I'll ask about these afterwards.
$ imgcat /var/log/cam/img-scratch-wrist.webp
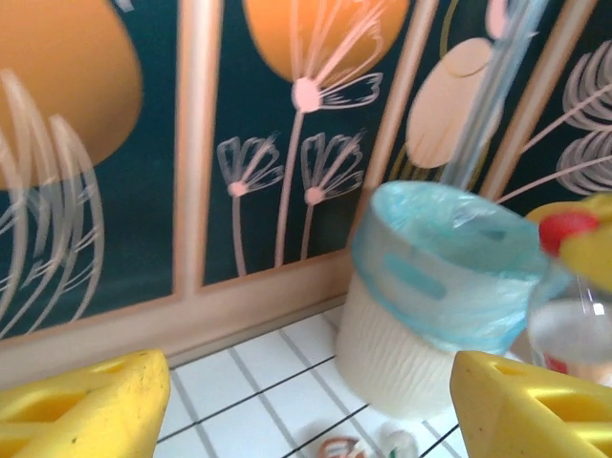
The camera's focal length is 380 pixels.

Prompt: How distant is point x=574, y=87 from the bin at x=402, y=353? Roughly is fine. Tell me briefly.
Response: Looks like 56 centimeters.

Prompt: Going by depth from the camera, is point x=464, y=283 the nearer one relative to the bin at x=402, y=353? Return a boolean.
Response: True

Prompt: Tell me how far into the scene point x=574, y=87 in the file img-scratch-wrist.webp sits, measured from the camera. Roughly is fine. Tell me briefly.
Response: 66 centimeters, roughly.

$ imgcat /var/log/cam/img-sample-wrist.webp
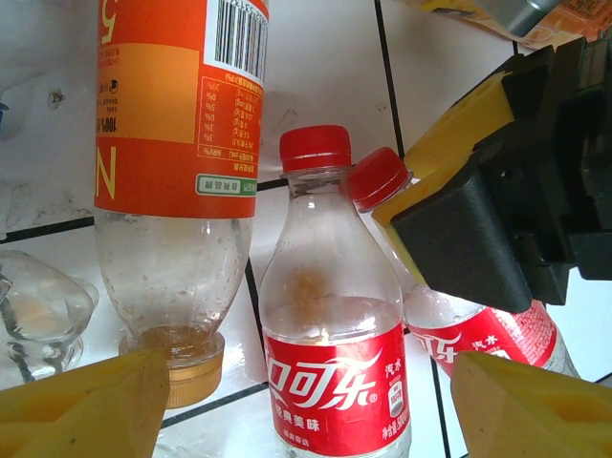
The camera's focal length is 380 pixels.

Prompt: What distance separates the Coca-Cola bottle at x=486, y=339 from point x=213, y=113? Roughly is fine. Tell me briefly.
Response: Roughly 15 centimeters.

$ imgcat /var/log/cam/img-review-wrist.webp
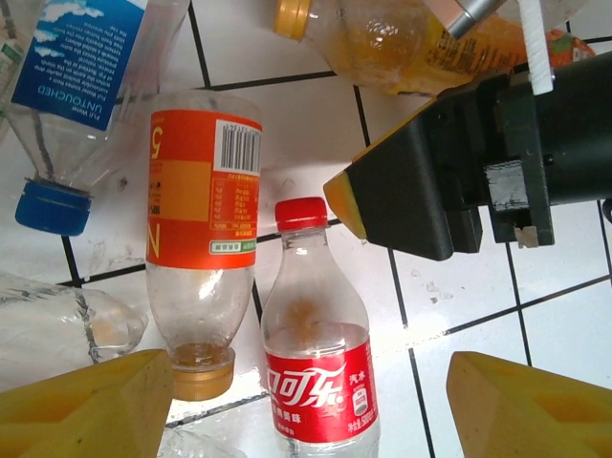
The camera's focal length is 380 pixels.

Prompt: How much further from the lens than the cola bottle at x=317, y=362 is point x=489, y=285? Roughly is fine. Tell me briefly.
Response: 10 centimeters behind.

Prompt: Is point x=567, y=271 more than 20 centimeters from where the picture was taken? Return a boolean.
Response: True

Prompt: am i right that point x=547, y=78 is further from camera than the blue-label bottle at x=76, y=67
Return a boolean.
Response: False

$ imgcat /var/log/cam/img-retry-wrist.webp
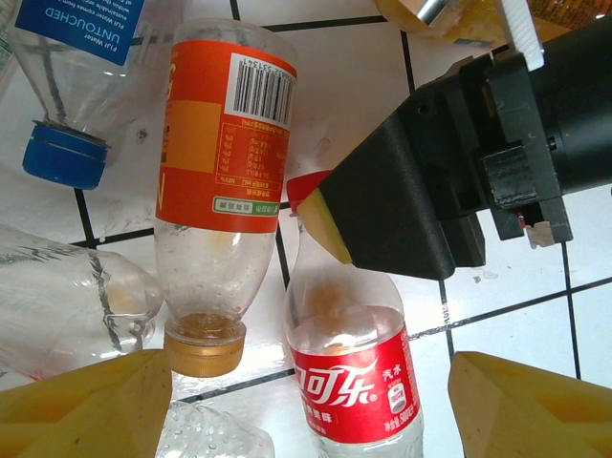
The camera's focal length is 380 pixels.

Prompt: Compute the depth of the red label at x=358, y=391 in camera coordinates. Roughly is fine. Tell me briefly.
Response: Close to 17 centimeters.

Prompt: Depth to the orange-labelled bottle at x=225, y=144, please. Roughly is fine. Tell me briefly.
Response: Maybe 15 centimeters.

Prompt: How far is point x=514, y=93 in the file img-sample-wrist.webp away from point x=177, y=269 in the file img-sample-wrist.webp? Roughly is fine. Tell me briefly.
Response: It comes to 15 centimeters.

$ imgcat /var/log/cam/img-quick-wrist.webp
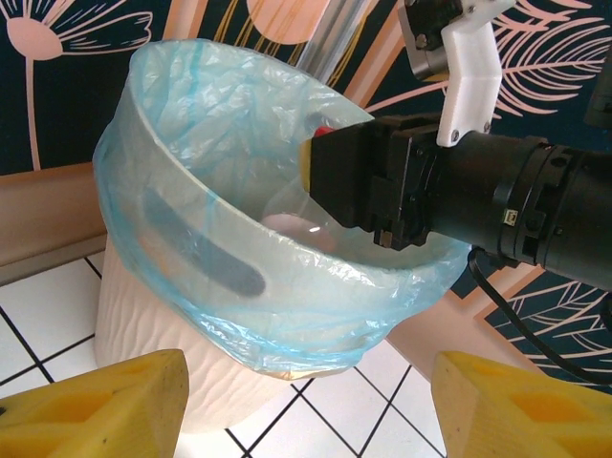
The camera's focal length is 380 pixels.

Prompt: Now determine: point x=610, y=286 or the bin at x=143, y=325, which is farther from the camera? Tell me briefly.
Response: Probably the bin at x=143, y=325.

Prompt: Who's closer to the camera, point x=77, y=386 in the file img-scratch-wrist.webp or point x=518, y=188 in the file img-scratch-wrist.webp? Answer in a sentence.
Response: Point x=77, y=386 in the file img-scratch-wrist.webp is closer to the camera.

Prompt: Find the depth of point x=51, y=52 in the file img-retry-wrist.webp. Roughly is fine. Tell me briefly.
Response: Looks like 14 centimeters.

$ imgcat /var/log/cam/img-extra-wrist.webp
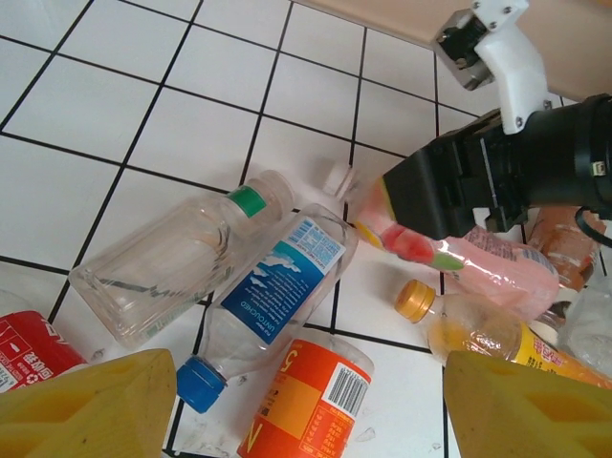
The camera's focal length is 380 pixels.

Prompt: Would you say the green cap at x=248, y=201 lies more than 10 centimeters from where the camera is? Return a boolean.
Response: True

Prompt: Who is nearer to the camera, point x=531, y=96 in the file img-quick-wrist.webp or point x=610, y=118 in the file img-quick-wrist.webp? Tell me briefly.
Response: Point x=610, y=118 in the file img-quick-wrist.webp sits closer.

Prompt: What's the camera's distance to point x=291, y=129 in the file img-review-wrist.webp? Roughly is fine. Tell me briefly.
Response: About 25 centimeters from the camera.

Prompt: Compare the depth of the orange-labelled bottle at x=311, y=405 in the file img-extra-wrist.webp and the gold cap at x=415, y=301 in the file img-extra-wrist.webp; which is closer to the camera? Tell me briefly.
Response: It looks like the orange-labelled bottle is nearer.

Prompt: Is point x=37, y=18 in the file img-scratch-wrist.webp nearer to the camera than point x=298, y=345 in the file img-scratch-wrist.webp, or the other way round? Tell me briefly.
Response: Closer: point x=37, y=18 in the file img-scratch-wrist.webp

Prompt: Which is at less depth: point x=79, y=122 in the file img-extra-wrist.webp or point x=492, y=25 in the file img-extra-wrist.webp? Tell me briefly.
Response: Point x=492, y=25 in the file img-extra-wrist.webp is nearer the lens.

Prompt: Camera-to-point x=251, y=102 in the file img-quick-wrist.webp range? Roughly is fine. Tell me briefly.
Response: 37 centimeters.

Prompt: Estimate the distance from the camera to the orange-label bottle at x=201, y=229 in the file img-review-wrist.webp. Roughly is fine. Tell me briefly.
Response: Around 18 centimeters.

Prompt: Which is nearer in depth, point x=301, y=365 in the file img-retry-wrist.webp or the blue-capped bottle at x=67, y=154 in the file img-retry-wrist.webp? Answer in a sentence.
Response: The blue-capped bottle at x=67, y=154 in the file img-retry-wrist.webp is closer to the camera.

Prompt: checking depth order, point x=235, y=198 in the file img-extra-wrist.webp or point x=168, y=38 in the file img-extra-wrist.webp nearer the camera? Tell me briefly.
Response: The nearer one is point x=235, y=198 in the file img-extra-wrist.webp.

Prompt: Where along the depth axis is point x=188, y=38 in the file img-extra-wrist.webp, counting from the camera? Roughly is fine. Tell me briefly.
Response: Close to 40 centimeters.

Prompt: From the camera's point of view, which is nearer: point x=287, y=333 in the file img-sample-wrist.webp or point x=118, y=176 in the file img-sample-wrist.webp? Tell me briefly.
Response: The closer one is point x=118, y=176 in the file img-sample-wrist.webp.

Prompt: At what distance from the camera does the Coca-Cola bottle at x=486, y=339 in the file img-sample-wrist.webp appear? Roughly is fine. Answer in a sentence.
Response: The camera is 18 centimeters from the Coca-Cola bottle at x=486, y=339 in the file img-sample-wrist.webp.

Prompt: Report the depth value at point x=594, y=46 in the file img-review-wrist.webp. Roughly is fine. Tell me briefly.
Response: The depth is 32 centimeters.

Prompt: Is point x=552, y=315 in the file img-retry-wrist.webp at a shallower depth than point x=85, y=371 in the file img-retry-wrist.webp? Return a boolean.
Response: False

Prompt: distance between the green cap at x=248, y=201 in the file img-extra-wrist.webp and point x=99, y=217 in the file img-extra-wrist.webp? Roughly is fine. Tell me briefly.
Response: Approximately 12 centimeters.

